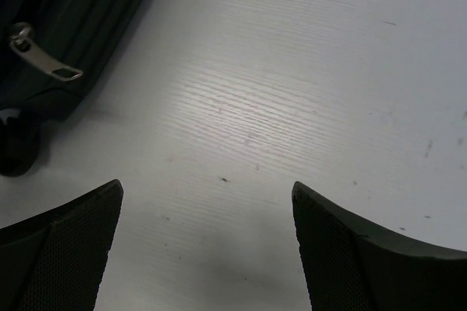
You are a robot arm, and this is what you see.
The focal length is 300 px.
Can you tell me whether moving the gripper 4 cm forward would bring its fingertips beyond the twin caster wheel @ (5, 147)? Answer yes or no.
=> no
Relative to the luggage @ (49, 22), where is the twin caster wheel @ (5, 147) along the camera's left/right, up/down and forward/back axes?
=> 7.5 cm left, 7.5 cm down, 6.8 cm forward
